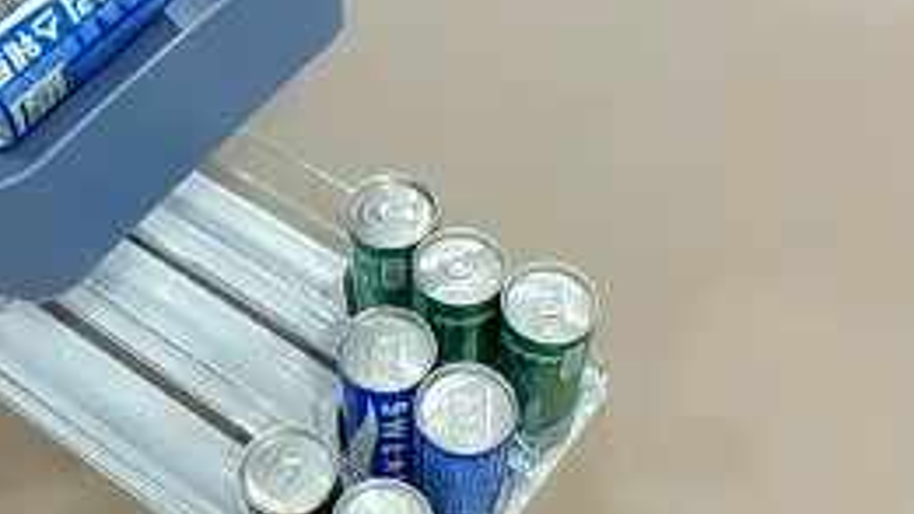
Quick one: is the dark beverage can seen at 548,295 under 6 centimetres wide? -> yes
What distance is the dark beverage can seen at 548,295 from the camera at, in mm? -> 656
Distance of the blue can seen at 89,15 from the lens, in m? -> 0.629
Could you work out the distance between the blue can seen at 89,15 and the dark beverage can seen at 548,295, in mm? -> 284
